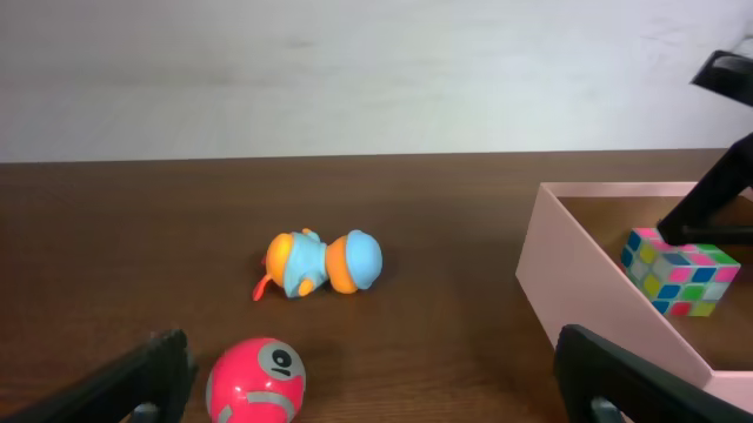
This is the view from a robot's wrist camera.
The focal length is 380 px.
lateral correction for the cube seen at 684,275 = right
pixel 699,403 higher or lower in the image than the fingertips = lower
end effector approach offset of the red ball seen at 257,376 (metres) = 0.08
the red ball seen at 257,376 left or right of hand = left
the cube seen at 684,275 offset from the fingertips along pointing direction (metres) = 0.18
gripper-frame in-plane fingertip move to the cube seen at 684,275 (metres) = right: 0.25; down: 0.11
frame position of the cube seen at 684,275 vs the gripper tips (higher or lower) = higher
